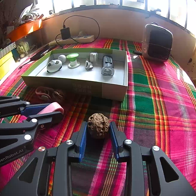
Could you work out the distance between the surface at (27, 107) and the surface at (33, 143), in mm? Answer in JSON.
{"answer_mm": 60}

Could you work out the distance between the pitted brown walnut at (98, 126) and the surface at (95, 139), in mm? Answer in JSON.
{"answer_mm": 28}

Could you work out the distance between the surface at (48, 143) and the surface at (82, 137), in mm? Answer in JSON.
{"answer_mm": 67}

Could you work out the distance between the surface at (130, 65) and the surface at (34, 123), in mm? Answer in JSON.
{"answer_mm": 253}

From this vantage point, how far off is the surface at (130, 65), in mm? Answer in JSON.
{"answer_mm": 238}

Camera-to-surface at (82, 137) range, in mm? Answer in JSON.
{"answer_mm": 86}

